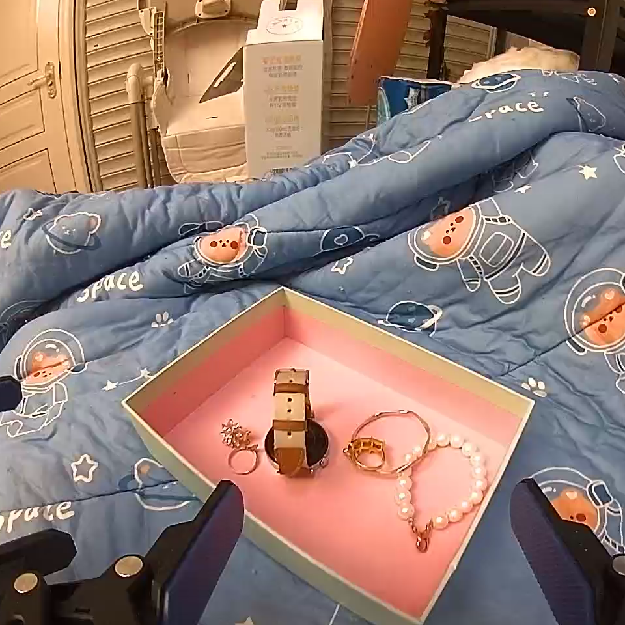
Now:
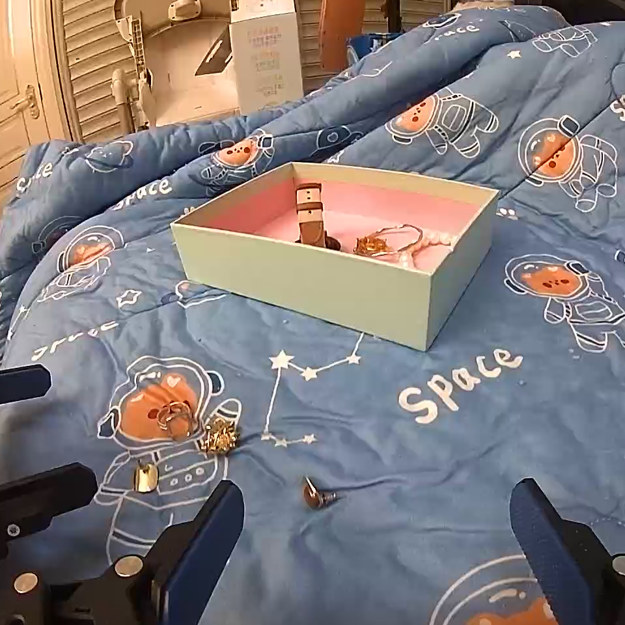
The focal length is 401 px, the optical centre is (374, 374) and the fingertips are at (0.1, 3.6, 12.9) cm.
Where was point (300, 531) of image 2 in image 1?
out of view
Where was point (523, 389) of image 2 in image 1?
out of view
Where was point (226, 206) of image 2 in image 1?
[190, 365]
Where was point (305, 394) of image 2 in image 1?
out of view
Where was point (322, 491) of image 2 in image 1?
out of view
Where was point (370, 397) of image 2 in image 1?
out of view
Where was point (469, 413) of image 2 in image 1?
out of view
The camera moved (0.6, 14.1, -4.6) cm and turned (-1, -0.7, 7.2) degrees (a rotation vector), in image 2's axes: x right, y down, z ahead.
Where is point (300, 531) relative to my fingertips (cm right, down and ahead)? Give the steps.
Match in image 1: out of view, so can't triangulate
Estimated depth ~ 14.5 cm
Right of the camera ~ -2.9 cm
Down from the camera ~ 6.1 cm
From the fingertips = (right, down, depth) - fingertips = (-2.9, 6.1, 14.5) - (0.1, 3.6, 12.9) = (-3.0, 2.5, 1.6) cm
Is that point where the fingertips would close? no
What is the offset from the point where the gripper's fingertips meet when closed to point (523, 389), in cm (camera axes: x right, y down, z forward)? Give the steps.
Match in image 1: out of view, so can't triangulate
Estimated depth ~ 19.4 cm
Right of the camera ~ 7.6 cm
Down from the camera ~ 0.8 cm
From the fingertips = (right, down, depth) - fingertips = (7.6, 0.8, 19.4) - (0.1, 3.6, 12.9) = (7.5, -2.8, 6.5) cm
Is that point where the fingertips would close? no
